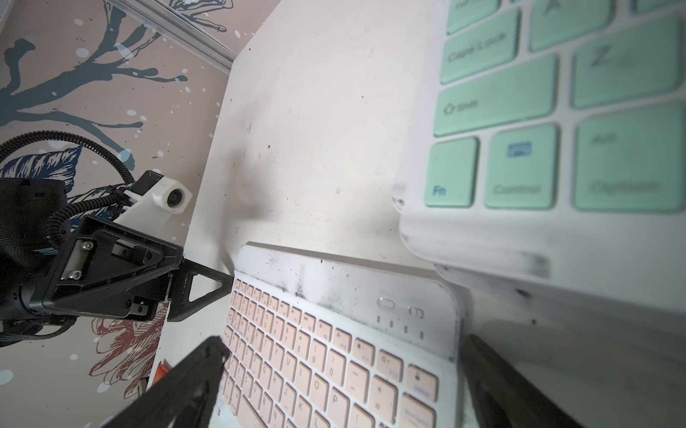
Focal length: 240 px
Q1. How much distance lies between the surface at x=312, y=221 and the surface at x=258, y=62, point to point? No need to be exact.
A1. 35 cm

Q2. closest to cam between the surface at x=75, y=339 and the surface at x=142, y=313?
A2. the surface at x=142, y=313

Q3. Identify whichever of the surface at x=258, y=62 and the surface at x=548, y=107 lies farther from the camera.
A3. the surface at x=258, y=62

